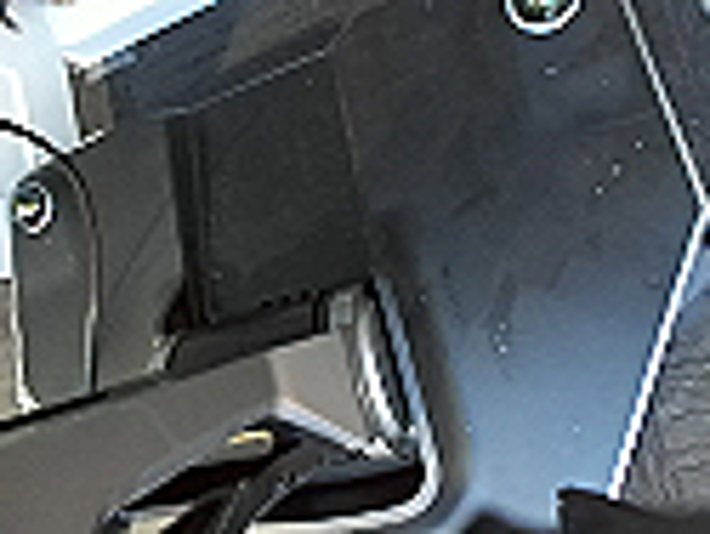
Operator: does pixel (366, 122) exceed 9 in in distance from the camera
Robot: yes
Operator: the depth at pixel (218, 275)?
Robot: about 51.5 cm
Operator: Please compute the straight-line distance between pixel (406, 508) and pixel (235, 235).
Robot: about 30.8 cm
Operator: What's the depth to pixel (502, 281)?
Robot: about 40.3 cm
